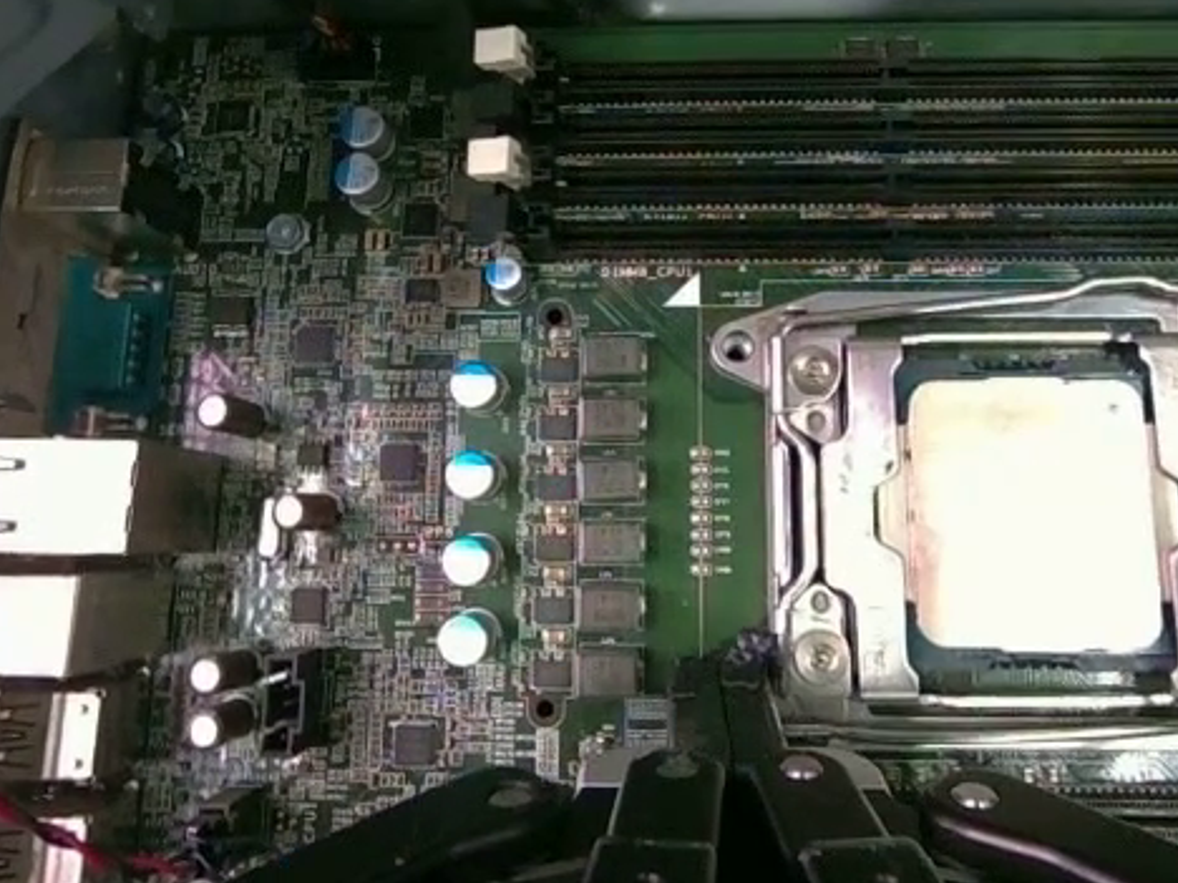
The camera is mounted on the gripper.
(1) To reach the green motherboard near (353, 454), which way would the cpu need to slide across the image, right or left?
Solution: left
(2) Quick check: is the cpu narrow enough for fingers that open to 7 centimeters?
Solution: yes
